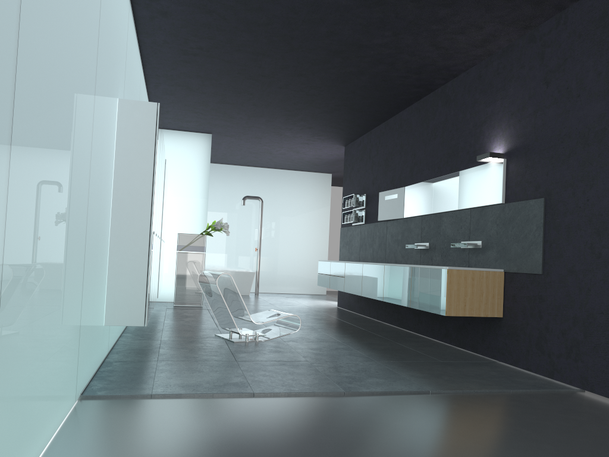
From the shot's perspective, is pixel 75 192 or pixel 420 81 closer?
pixel 75 192

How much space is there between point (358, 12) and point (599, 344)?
4.09 meters

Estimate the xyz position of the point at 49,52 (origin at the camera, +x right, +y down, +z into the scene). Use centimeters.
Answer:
(-121, -89, 249)

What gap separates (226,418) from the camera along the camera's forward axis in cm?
361

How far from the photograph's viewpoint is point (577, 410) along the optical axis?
425 cm

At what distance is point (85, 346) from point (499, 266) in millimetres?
4577

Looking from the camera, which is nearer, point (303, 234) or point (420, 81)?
point (420, 81)

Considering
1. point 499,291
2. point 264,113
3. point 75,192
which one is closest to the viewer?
point 75,192

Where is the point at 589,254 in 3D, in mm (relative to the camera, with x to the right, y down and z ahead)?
(2658, 140, 4925)

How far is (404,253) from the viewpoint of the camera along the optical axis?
8879 millimetres

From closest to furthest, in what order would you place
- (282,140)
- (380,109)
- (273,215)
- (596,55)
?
(596,55) → (380,109) → (282,140) → (273,215)

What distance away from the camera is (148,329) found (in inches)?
291

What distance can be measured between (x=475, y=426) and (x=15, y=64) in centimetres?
348

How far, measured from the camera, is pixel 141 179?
519 centimetres

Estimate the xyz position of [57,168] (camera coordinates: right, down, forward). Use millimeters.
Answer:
(-1310, -381, 2796)

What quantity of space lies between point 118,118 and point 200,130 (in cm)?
654

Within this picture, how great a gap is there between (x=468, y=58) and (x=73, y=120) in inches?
210

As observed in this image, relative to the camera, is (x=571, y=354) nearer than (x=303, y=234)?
Yes

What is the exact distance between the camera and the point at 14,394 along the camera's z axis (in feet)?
7.39

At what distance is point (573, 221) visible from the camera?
5149mm

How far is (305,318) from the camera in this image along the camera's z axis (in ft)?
31.7

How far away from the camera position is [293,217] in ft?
52.9

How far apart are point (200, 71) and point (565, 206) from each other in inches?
209
